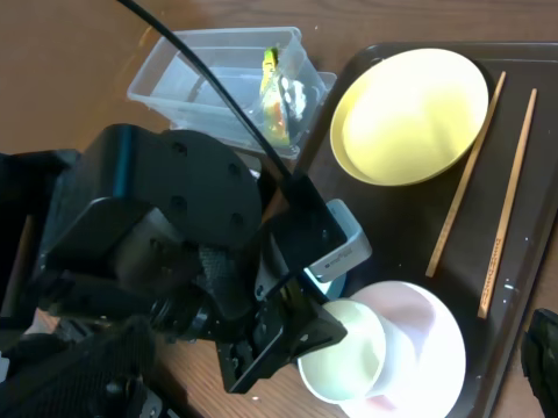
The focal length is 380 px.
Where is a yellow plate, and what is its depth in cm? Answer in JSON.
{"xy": [409, 114], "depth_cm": 44.2}
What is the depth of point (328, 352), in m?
0.286
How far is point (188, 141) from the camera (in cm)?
16.2
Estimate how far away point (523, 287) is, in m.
0.316
